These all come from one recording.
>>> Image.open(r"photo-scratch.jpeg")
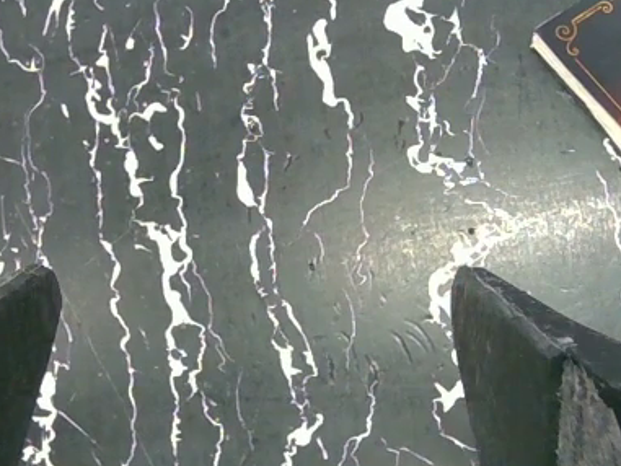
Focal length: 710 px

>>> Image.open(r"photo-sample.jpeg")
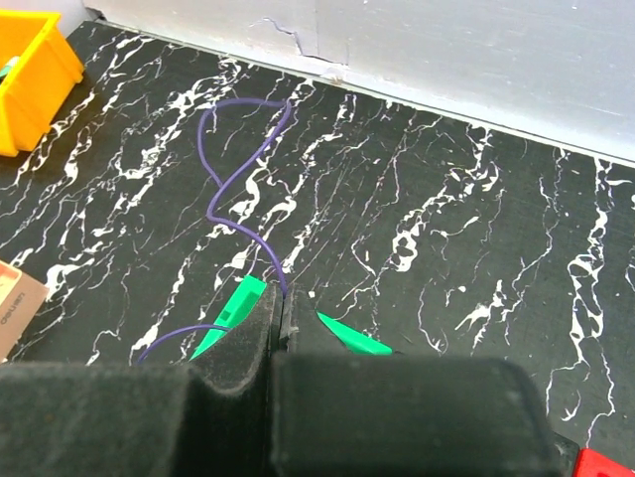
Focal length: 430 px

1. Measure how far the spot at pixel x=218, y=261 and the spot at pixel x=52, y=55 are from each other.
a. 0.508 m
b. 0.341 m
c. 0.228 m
b
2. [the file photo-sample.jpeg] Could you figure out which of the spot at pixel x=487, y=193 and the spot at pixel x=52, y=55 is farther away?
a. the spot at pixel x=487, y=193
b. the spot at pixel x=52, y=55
b
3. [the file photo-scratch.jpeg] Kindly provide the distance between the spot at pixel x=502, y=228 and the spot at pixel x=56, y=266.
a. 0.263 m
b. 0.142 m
a
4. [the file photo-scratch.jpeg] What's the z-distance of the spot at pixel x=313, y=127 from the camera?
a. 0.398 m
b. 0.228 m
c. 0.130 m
a
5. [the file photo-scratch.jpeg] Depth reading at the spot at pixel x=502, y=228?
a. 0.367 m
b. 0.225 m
a
